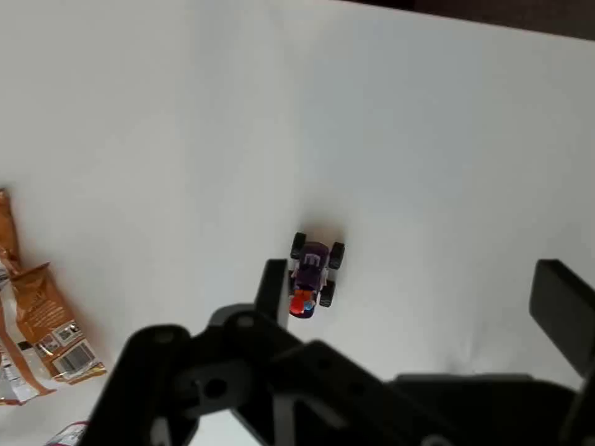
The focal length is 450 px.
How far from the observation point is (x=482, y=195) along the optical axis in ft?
1.433

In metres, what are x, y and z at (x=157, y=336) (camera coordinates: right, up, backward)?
(-0.032, -0.026, -0.108)

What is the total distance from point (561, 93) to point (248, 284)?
36.2cm

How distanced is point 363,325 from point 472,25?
1.031ft

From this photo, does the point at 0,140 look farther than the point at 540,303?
Yes

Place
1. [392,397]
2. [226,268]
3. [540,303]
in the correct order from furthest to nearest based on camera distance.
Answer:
1. [226,268]
2. [540,303]
3. [392,397]

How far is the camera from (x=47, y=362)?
0.489m

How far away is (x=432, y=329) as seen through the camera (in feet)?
1.502

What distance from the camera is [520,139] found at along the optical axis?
42.5 centimetres

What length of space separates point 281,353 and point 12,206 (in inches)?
21.34

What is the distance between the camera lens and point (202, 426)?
52.2cm

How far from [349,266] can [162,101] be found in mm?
261

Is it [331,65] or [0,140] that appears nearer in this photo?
[331,65]

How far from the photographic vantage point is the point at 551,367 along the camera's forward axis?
17.25 inches

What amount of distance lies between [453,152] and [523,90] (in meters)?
0.085

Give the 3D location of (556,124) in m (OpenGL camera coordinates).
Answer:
(0.245, 0.093, -0.418)

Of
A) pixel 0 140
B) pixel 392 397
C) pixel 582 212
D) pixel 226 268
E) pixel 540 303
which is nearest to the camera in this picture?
pixel 392 397

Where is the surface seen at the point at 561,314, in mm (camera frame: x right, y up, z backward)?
(82, -28, -136)

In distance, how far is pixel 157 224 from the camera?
50.4 cm

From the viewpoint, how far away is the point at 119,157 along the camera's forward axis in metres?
0.504

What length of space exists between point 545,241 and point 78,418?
0.555 m

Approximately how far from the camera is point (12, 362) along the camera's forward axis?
0.479 m
